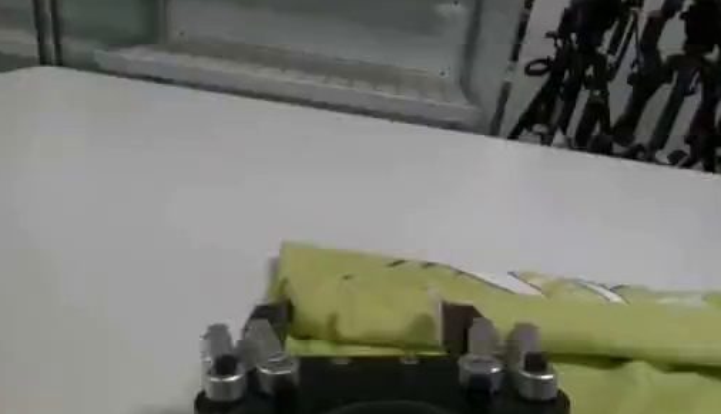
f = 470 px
what depth is point (x=678, y=27) at
Answer:
1.22 m
Give me the depth of point (x=552, y=6).
Answer:
1.51 m
Range to point (x=128, y=372)?
Answer:
0.19 m
Which of point (x=76, y=105) and point (x=356, y=71) is the camera farther from?
Answer:
point (x=356, y=71)
is point (x=393, y=64) nearer to camera compared to point (x=389, y=248)
Reply YES or NO.
Answer:
NO
What's the straight distance from point (x=128, y=372) over to point (x=389, y=248)?
Answer:
0.18 m
